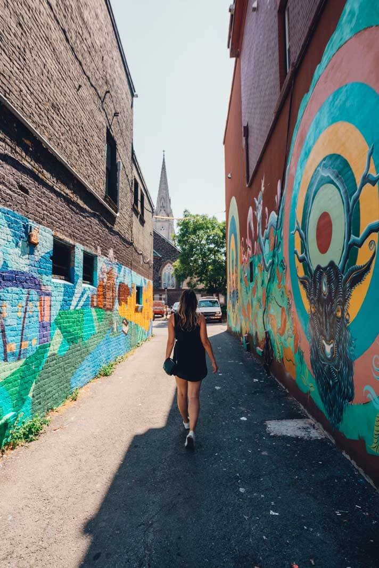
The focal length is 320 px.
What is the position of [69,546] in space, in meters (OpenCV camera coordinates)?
(-0.85, 1.87, 2.25)

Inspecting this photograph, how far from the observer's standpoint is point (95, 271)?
7.11m

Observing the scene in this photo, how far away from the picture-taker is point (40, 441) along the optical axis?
398 centimetres

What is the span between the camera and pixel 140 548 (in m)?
2.20

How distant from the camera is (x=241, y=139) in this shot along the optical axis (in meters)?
11.7

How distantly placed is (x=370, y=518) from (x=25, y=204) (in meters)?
4.93

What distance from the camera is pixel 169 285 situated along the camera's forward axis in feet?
152

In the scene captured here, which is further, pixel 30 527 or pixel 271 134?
pixel 271 134

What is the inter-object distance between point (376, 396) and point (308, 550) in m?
1.28

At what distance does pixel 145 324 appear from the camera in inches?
548

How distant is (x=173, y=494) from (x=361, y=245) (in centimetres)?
285

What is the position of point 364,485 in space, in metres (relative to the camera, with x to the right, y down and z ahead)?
(1.56, 1.79, 2.81)

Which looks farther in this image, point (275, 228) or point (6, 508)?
point (275, 228)

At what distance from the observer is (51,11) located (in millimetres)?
5066

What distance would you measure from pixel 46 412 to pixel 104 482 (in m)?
2.13

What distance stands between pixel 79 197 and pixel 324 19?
187 inches

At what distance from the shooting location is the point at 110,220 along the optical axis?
8.38m

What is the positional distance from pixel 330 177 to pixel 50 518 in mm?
4382

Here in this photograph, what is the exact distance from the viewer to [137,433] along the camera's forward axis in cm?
419

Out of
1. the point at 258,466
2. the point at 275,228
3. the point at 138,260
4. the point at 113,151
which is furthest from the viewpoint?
the point at 138,260

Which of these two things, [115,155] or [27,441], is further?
[115,155]

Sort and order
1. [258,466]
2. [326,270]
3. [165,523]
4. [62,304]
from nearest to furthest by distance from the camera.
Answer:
1. [165,523]
2. [258,466]
3. [326,270]
4. [62,304]

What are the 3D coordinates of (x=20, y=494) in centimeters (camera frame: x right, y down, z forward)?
(-155, 193, 289)
